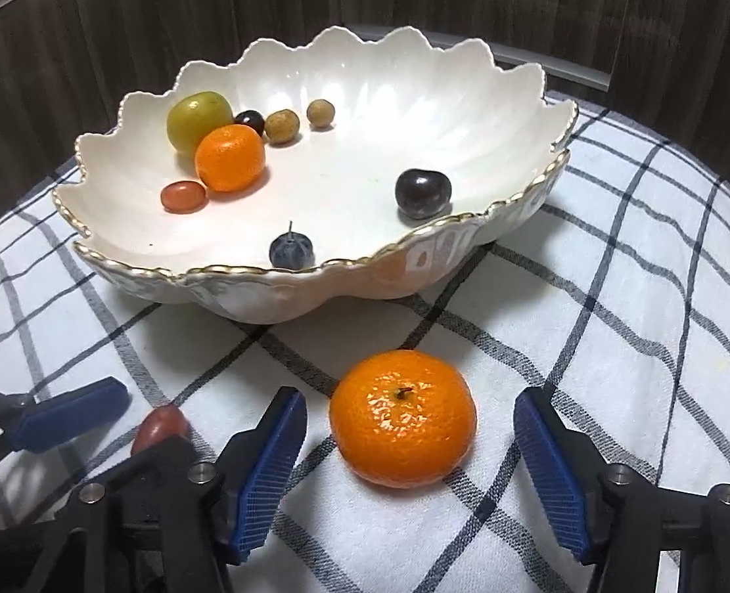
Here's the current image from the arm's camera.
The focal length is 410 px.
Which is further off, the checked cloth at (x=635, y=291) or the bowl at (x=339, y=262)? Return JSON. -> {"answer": "checked cloth"}
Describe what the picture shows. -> A scalloped white bowl with a gold rim holds several small fruits on a checked tablecloth, while an orange citrus fruit sits in front of it between the blue-padded jaws of a gripper.
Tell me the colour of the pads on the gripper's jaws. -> The pads on the gripper's jaws are blue.
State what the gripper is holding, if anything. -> Nothing; its jaws are open.
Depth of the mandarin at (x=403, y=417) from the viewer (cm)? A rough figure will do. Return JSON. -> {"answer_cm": 11}
